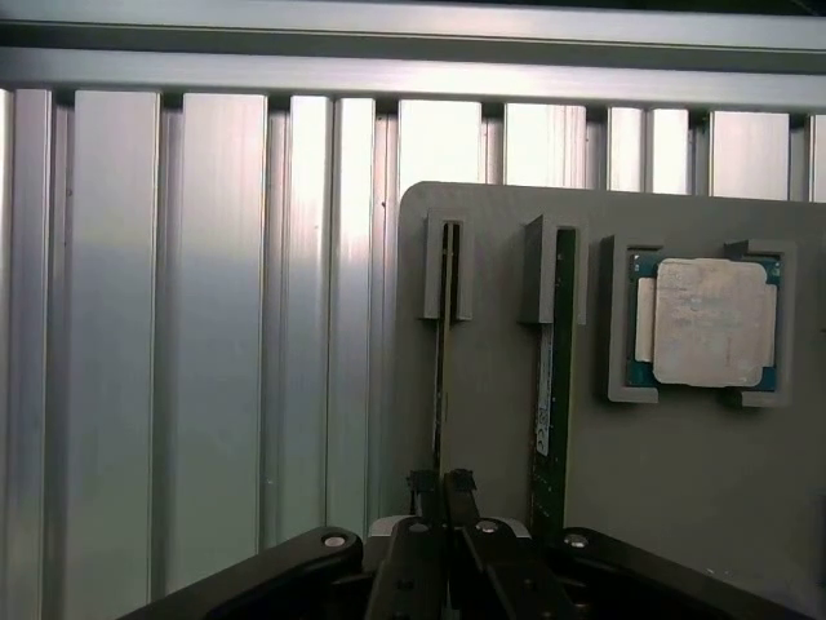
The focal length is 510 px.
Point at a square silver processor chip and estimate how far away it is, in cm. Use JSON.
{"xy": [713, 306], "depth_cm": 17.1}
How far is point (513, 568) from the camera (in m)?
0.088
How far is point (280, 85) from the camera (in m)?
0.189
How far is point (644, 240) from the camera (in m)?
0.175
